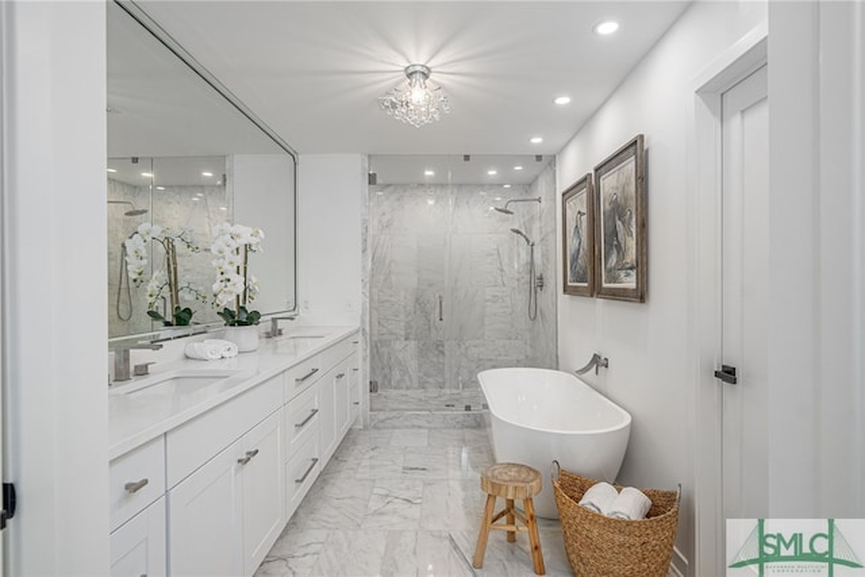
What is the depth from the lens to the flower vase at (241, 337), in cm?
248.6
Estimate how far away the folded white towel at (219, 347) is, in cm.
227.7
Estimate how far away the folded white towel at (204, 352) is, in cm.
219.7
